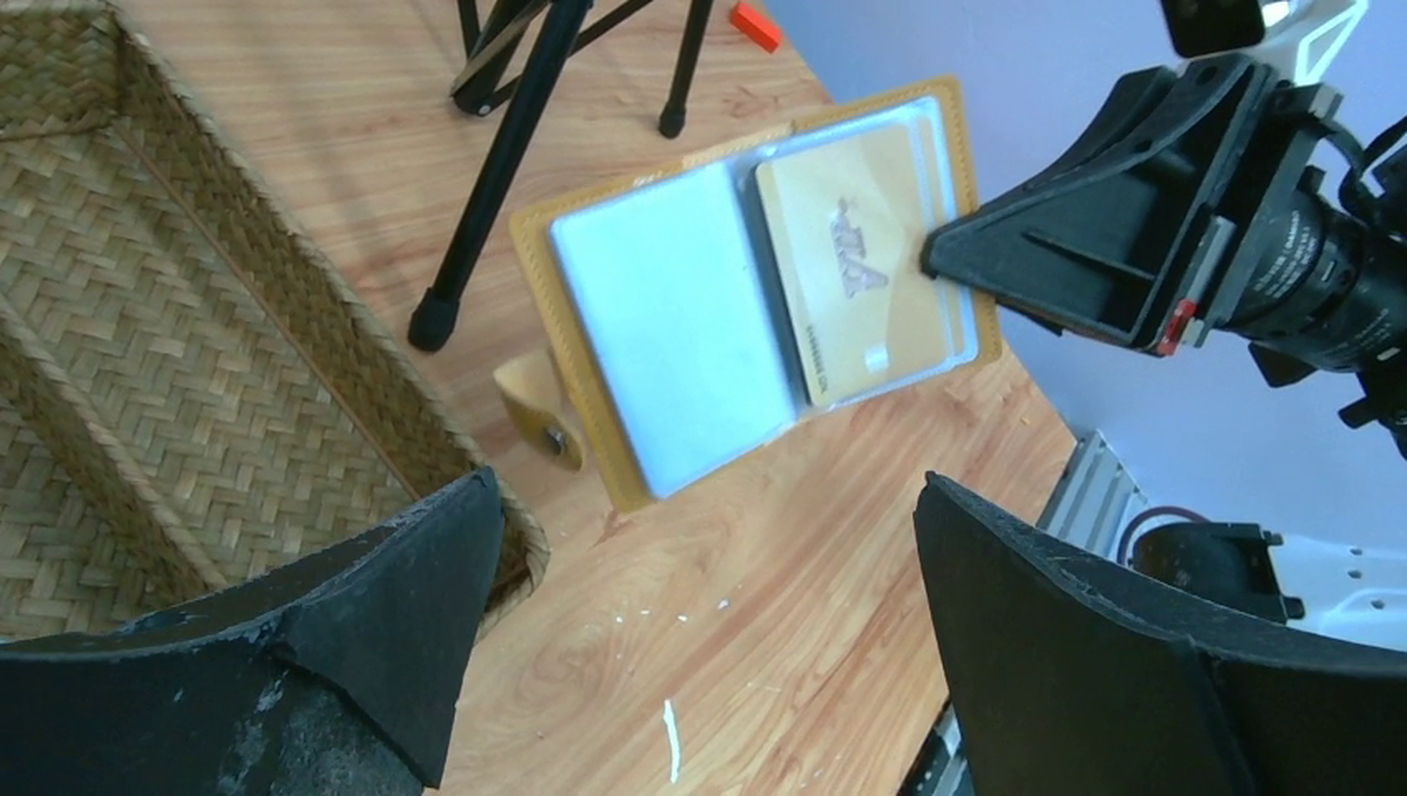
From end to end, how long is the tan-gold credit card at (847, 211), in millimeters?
Approximately 84 millimeters.
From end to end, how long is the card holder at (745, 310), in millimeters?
Approximately 146 millimeters.
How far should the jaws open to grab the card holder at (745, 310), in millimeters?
Somewhere near 97 millimeters.
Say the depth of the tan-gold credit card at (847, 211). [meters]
That's 0.24 meters.
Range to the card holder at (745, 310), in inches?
The camera is 9 inches from the card holder at (745, 310).
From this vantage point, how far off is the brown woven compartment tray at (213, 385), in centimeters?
The depth is 27 centimeters.
